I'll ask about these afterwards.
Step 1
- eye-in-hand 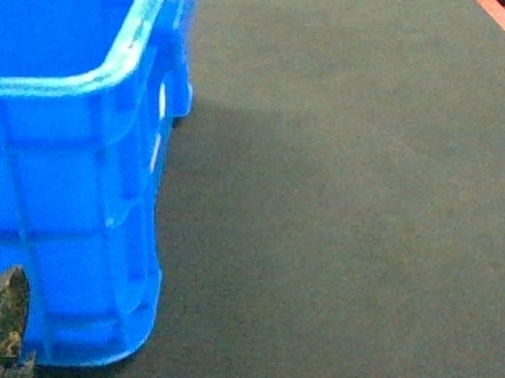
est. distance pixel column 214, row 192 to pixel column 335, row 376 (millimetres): 174
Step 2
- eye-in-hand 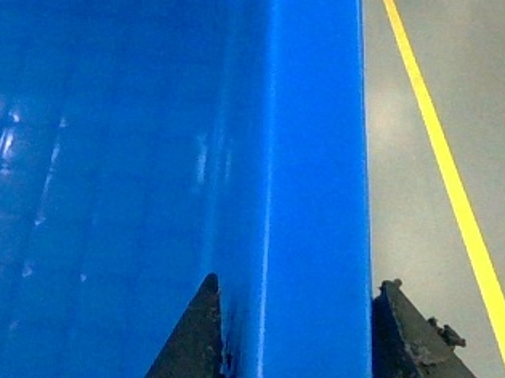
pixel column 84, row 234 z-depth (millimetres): 242
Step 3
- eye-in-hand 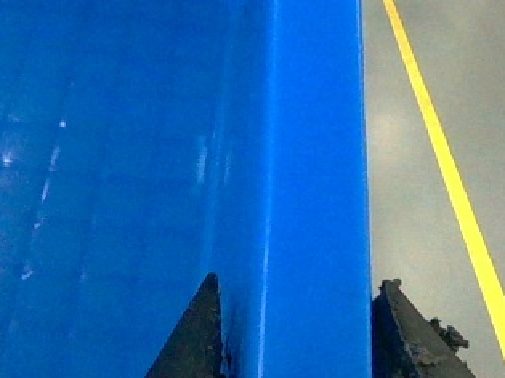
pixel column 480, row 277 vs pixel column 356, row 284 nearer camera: pixel column 356, row 284
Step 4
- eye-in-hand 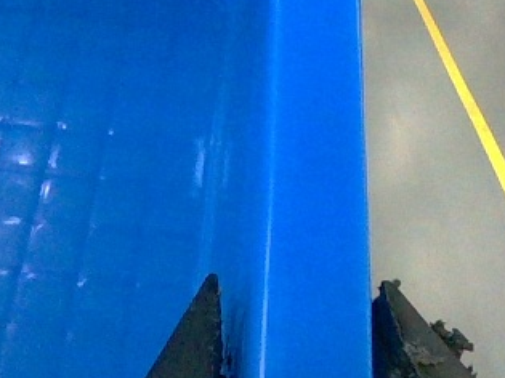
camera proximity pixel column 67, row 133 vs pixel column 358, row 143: pixel column 358, row 143
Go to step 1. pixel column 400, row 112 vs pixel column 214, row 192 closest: pixel column 214, row 192
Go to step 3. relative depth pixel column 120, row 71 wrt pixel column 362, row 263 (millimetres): 193
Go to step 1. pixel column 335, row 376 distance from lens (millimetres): 344
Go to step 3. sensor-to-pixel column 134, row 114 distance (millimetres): 269
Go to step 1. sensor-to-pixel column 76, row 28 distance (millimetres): 544
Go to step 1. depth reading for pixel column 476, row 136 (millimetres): 559
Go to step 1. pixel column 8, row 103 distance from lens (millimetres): 242
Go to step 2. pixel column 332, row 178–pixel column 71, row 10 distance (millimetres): 230
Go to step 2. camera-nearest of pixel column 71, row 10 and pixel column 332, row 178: pixel column 332, row 178
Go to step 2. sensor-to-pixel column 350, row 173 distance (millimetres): 90
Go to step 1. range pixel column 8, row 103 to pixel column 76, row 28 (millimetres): 326
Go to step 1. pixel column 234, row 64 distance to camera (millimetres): 669
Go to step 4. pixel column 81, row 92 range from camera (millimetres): 273
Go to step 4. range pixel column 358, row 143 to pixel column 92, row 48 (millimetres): 216
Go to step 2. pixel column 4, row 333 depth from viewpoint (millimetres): 224
